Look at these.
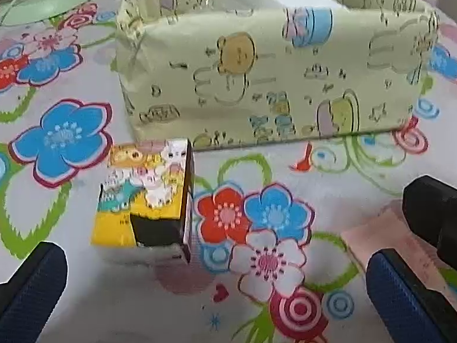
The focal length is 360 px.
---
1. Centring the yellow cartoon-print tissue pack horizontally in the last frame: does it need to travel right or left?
right
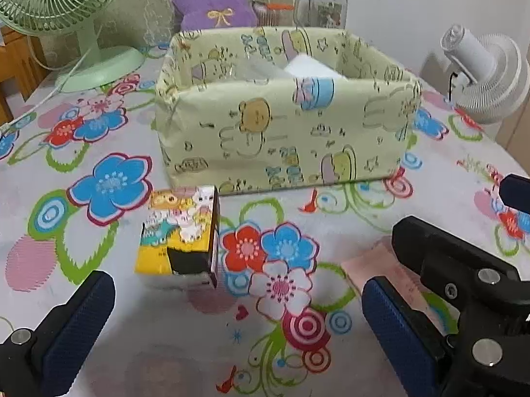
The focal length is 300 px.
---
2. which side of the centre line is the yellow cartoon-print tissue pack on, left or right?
left
